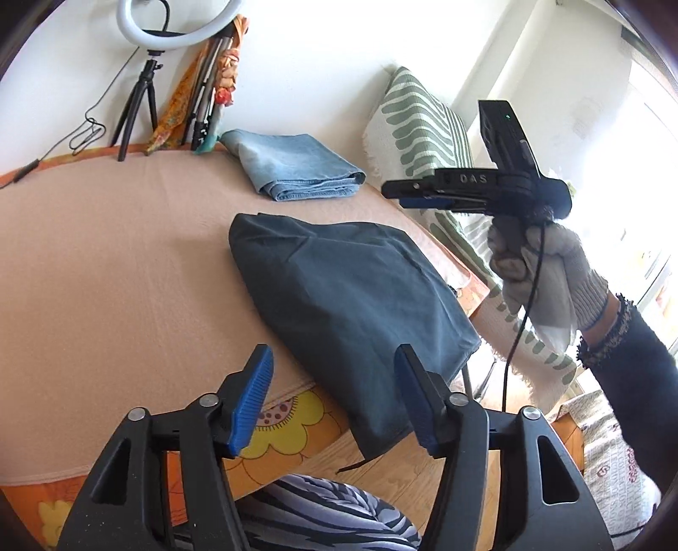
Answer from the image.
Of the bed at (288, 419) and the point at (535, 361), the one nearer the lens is the bed at (288, 419).
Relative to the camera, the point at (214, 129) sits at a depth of 16.7 inches.
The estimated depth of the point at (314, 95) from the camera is 23.8 inches.
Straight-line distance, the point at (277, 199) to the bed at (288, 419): 13.7 inches.
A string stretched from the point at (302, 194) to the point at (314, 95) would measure 15.8 inches.
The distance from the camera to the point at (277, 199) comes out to 16.5 inches.
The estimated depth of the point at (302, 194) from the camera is 17.7 inches.
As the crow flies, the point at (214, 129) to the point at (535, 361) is 36.0 inches.
